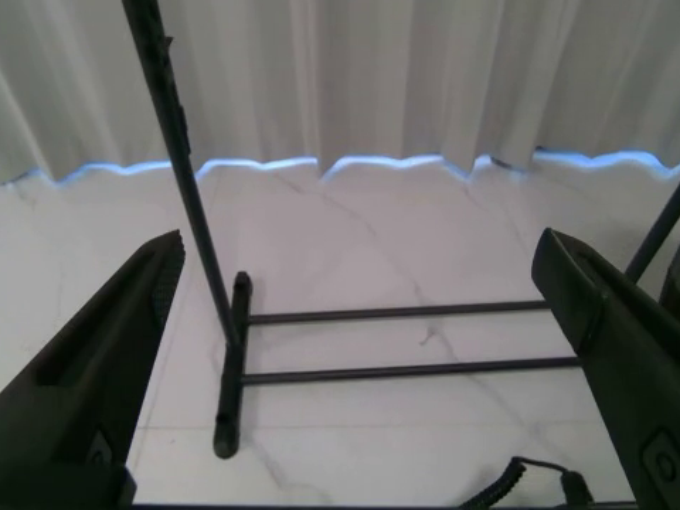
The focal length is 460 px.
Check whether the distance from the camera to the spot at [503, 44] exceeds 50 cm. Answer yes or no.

yes

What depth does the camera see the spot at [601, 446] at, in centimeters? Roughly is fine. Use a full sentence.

The distance between the lens and the spot at [601, 446] is 77 cm.

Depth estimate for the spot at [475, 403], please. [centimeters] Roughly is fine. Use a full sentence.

The spot at [475, 403] is at a depth of 82 cm.

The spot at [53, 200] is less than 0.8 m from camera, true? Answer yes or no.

no

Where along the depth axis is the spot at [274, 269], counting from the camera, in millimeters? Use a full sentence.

In camera coordinates, the spot at [274, 269] has a depth of 1068 mm.

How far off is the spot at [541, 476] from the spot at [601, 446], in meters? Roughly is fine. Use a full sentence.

The straight-line distance between the spot at [601, 446] and the spot at [541, 476] is 0.12 m.

